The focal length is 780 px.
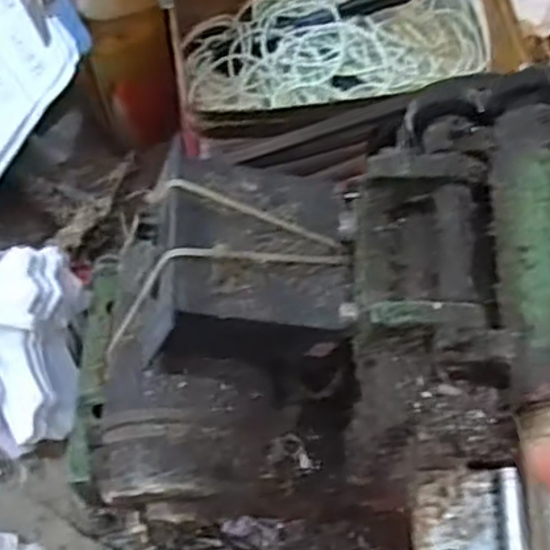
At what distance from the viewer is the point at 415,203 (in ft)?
1.184

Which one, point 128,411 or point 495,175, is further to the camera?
point 128,411

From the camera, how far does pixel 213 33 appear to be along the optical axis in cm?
59.5

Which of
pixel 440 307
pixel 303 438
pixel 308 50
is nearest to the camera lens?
pixel 440 307

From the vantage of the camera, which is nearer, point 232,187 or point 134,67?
point 232,187

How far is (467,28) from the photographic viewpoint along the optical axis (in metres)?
0.584

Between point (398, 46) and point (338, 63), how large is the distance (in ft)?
0.145

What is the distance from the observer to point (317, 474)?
452mm

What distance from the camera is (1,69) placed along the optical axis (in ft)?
1.762

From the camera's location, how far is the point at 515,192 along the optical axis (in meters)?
0.332

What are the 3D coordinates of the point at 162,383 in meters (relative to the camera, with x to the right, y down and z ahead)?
(-0.055, 0.053, 0.378)

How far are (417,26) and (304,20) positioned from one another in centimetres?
8.4

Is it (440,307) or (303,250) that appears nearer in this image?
(440,307)

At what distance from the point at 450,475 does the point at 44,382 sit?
10.83 inches

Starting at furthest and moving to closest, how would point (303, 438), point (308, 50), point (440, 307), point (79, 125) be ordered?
point (79, 125)
point (308, 50)
point (303, 438)
point (440, 307)

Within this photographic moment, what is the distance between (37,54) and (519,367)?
1.265 ft

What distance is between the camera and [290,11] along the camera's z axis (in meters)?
0.564

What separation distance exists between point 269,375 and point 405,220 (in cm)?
11.1

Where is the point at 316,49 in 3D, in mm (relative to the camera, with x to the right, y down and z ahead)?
(28, -154, 544)

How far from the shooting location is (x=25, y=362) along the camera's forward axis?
1.578 ft

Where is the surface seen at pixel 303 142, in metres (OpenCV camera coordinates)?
(0.017, -0.079, 0.476)

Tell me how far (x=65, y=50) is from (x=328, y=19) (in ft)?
0.593

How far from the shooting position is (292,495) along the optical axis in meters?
0.446
